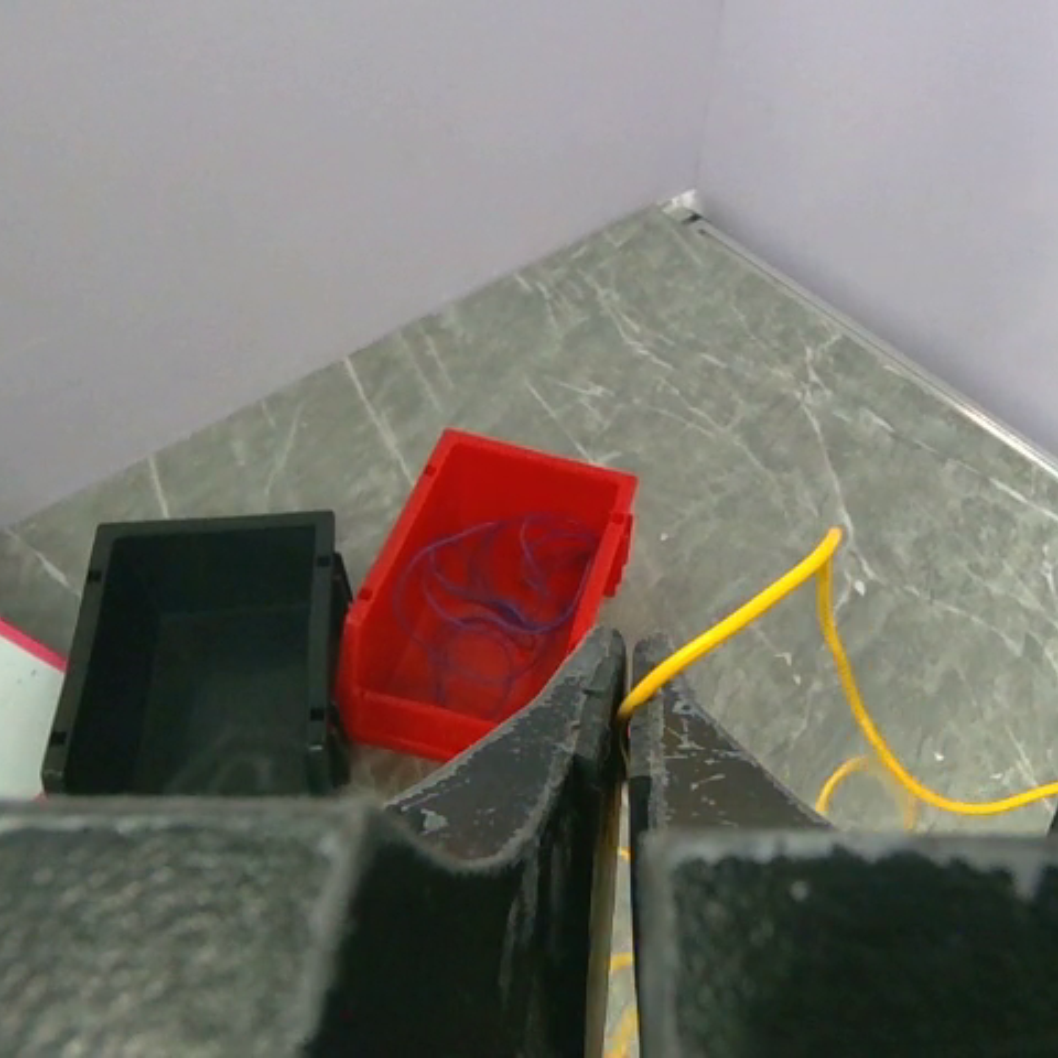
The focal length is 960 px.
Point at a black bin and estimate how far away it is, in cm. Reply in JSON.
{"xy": [197, 710], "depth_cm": 52.2}
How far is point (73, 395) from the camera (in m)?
0.565
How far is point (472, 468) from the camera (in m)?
0.567
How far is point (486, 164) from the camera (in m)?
0.692
